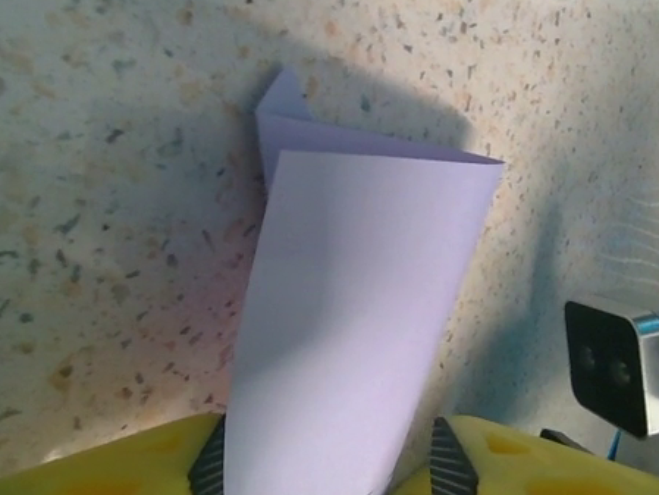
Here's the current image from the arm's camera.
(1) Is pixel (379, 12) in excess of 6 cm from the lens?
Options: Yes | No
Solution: Yes
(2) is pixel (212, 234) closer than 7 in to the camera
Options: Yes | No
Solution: Yes
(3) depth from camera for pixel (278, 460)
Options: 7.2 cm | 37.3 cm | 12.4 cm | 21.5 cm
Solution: 12.4 cm
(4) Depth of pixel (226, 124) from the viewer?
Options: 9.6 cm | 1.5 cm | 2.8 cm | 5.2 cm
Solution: 9.6 cm
